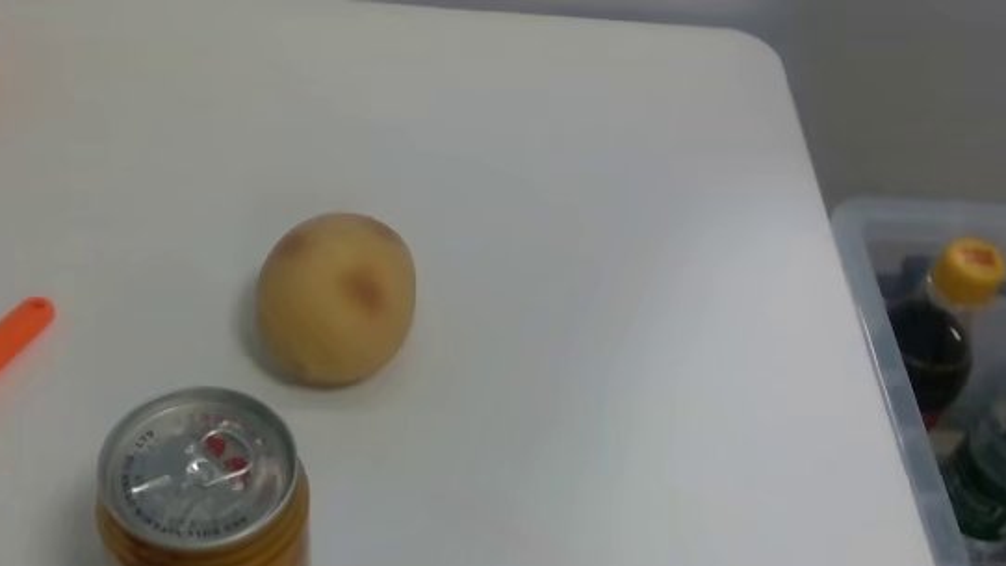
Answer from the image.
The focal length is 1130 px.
* **the tan ball real width:** 6.5cm
* **distance camera to the can:** 33.1cm
